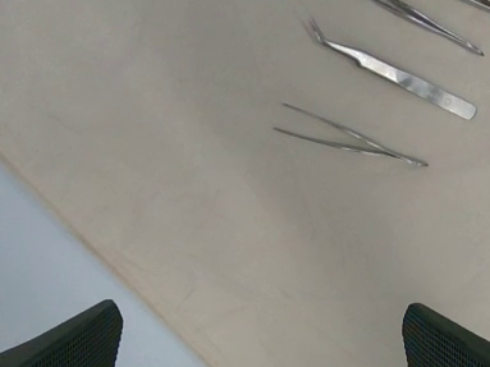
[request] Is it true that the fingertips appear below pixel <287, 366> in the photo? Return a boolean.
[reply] false
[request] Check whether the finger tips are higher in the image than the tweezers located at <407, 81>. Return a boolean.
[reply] false
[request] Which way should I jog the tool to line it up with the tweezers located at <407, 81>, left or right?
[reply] right
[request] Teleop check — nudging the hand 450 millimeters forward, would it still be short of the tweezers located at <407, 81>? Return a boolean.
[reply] false
